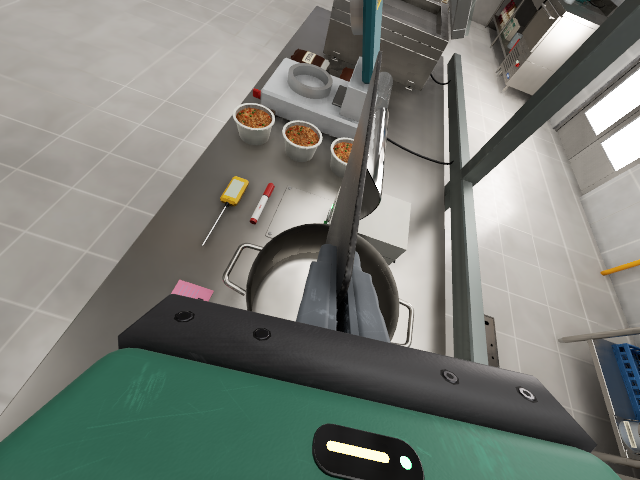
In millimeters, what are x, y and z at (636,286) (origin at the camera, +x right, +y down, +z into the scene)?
(2496, 367, 1982)

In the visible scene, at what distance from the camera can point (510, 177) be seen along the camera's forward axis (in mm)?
2561

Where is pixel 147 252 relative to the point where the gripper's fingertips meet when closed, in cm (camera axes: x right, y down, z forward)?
(-39.1, 1.2, 36.7)

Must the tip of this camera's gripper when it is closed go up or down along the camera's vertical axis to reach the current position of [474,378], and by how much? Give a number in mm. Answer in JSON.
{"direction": "down", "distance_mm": 21}

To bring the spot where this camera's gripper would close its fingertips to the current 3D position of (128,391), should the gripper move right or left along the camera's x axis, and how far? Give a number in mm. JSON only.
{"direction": "left", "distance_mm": 46}

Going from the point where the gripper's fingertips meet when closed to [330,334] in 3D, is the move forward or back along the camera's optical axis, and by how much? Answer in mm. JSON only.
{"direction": "back", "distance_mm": 113}

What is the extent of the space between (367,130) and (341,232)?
6.8 centimetres

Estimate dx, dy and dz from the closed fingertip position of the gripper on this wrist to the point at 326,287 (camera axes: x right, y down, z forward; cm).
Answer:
(-0.9, 0.6, -6.7)

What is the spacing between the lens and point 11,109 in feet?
5.517

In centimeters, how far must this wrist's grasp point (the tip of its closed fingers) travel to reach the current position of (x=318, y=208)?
53.2

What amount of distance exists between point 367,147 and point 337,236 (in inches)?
3.01

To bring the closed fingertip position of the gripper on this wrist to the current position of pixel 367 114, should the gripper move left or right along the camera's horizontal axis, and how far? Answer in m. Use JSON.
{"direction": "right", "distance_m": 0.023}

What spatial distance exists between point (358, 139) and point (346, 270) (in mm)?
152

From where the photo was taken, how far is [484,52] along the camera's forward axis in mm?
4085

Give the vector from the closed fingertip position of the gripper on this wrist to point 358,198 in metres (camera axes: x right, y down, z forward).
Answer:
(0.008, -0.037, -0.054)

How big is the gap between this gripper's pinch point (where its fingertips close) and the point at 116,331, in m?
0.511

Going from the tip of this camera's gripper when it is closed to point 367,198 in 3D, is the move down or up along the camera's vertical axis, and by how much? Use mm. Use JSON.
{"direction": "up", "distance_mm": 45}

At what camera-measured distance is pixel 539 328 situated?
1.761 meters

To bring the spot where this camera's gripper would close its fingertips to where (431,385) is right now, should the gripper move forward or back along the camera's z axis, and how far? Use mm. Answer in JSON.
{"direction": "back", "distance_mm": 123}

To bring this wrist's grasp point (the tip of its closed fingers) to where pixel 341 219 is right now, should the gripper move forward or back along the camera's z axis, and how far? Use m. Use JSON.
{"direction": "forward", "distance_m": 0.019}
